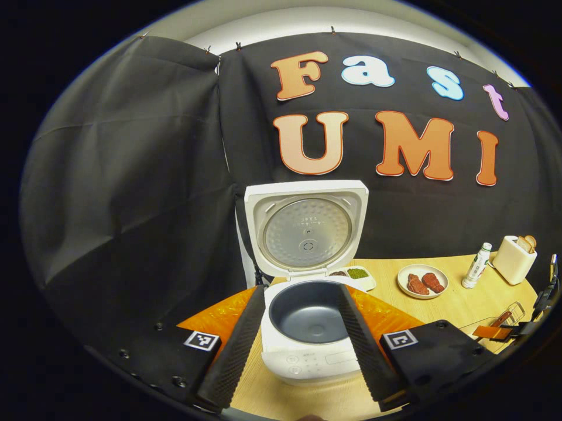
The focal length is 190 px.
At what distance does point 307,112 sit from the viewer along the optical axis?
2.303 feet

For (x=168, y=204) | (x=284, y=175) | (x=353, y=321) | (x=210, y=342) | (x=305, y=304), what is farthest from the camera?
(x=284, y=175)

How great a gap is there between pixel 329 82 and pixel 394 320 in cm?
88.1

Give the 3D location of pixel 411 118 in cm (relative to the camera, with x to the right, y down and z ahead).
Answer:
(49.8, -41.6, 51.4)

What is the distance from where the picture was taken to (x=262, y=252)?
38.9cm

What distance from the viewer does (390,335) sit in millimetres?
57

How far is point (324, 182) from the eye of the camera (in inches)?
13.48

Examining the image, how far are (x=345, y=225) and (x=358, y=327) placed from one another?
1.003ft

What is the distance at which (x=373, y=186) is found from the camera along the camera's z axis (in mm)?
681

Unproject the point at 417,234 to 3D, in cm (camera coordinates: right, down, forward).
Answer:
(60.6, 11.9, 66.5)

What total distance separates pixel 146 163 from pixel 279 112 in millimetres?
617

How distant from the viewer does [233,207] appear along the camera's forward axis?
3.423 ft

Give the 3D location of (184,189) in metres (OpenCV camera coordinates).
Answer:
(-0.389, -0.095, 0.674)

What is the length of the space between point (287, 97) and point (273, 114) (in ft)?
0.37

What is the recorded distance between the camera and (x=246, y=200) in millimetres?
325

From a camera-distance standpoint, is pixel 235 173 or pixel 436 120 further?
pixel 235 173

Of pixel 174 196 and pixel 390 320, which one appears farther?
pixel 174 196

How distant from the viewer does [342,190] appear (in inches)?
12.68

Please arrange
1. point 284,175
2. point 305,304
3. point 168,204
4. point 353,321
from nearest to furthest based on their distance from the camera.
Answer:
1. point 353,321
2. point 305,304
3. point 168,204
4. point 284,175

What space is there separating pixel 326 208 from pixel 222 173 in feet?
2.41

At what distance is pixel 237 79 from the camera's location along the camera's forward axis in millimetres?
764

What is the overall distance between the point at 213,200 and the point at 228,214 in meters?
0.15

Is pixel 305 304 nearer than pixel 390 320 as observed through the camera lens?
No
